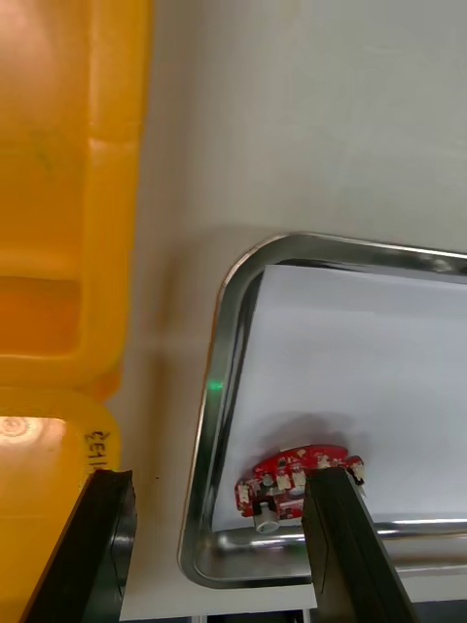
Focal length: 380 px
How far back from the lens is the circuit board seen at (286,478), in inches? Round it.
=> 10 inches.
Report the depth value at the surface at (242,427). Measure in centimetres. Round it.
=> 25 centimetres.
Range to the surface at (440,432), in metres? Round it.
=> 0.28 metres.
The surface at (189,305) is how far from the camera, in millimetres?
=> 215 millimetres.
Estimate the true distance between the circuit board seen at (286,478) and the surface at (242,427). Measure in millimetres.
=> 46 millimetres.
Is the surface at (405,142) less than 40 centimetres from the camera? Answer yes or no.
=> Yes.
